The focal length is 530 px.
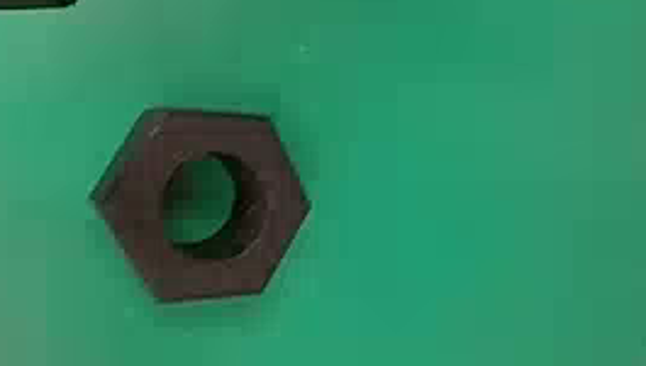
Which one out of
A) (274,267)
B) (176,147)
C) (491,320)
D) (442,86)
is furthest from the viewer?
(491,320)

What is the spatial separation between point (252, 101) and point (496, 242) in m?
0.215

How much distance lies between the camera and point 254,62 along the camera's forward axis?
0.976ft

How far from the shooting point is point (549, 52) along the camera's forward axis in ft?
1.331

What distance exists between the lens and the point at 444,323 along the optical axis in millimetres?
375

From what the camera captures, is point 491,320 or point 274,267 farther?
point 491,320

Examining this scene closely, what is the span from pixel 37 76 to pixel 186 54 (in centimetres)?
7.2

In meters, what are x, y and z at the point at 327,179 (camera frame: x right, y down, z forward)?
(0.003, -0.002, 0.323)

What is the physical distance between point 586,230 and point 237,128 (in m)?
0.338

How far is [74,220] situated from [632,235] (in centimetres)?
46.1

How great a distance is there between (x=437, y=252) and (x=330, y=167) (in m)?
0.105

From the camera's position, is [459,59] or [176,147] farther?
[459,59]

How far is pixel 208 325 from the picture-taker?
0.966 ft

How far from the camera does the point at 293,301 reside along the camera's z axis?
0.317 m

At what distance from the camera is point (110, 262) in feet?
0.882

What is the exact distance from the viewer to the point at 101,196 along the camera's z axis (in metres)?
0.238

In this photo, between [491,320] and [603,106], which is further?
[603,106]

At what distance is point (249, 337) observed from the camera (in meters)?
0.306

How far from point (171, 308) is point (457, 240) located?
0.660ft

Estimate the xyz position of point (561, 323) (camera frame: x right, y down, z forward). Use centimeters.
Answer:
(20.3, 11.9, 43.7)

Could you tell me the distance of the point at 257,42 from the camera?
11.72 inches

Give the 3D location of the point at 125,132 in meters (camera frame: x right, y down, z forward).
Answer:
(-0.100, -0.025, 0.269)

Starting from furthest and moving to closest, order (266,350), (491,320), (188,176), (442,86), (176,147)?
(491,320) > (442,86) > (266,350) > (188,176) > (176,147)
